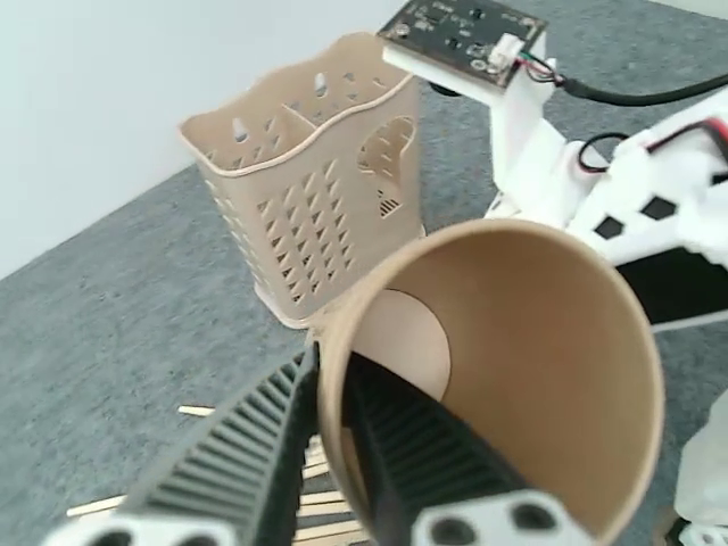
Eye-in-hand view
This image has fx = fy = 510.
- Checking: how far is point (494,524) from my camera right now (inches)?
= 2.9
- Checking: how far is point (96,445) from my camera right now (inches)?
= 14.3
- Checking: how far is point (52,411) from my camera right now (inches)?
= 15.1
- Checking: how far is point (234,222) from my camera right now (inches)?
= 13.1
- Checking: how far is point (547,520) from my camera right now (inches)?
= 2.9
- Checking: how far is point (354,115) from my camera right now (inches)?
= 11.8
